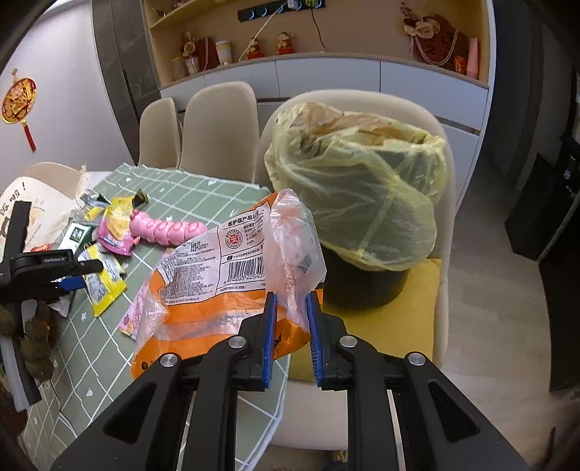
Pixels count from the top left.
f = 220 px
Operator: Compute the depth of the yellow bag near (358, 195) in camera coordinates. Reply in plain English.
Robot: The distance between the lens and the yellow bag near (358, 195) is 8.5 inches.
Operator: I want the one farther from the camera, point (457, 374) or point (425, 149). Reply in plain English.
Robot: Looking at point (457, 374) and point (425, 149), the one further back is point (457, 374).
Operator: 6 inches — is point (381, 233) closer than that to the camera?
Robot: No
Operator: Please report the distance between the lens and point (236, 192). Reply in plain English.
Robot: From the viewpoint of this photo, point (236, 192) is 12.7 inches away.
Operator: the depth at point (336, 137)? Reply in plain English.
Robot: The range from the camera to point (336, 137) is 7.9 inches.
Operator: How much distance separates the camera from point (208, 217)? Reply in plain English.
Robot: The estimated depth of point (208, 217) from the camera is 11.5 inches.
